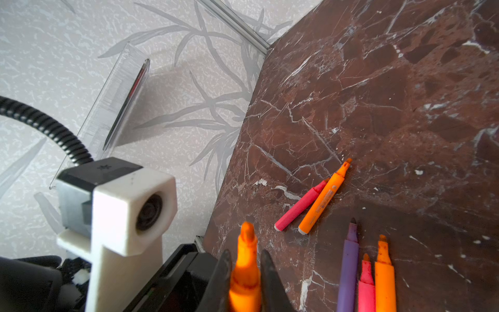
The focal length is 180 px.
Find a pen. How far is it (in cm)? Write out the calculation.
Position in the image: (330, 190)
Edges: (301, 233), (351, 158)
Size in the image = √((351 - 301)² + (233 - 158)²) = 90 px
Physical size ≈ 12.3 cm
Depth = focal length × physical size / size in the image = 180 × 12.3 / 90 = 24.6 cm
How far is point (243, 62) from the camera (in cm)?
68.5
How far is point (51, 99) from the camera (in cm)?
44.7
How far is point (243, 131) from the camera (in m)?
0.595
